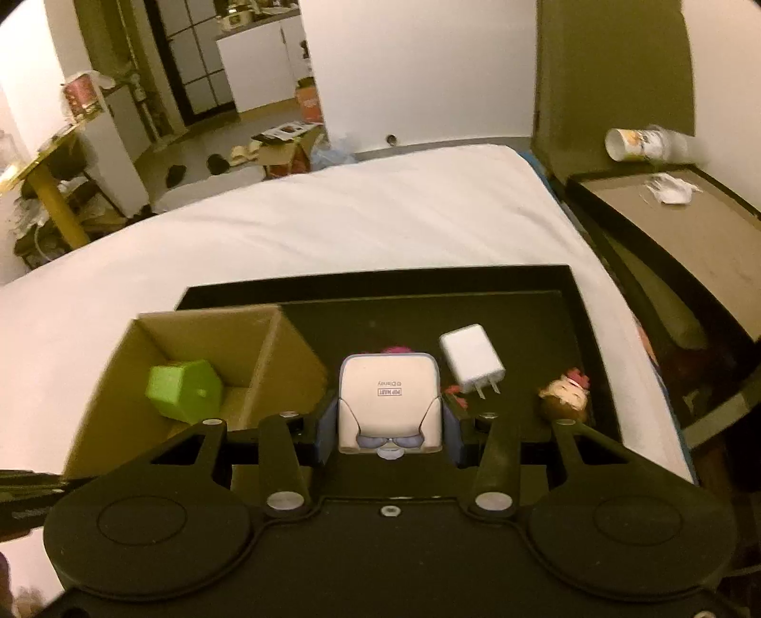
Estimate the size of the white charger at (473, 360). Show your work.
Physical span ≈ 5.3 cm
Endpoints: (459, 328), (485, 386)
Span in pixels = √((485 - 459)² + (386 - 328)²) = 64 px
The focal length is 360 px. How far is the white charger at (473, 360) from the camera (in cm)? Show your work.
Distance = focal length · physical span / span in pixels = 360 · 5.3 / 64 = 29.8 cm
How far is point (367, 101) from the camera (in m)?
1.28
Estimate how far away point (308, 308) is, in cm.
35.9
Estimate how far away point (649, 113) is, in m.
0.49
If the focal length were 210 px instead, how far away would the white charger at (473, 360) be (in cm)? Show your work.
Distance = focal length · physical span / span in pixels = 210 · 5.3 / 64 = 17.4 cm
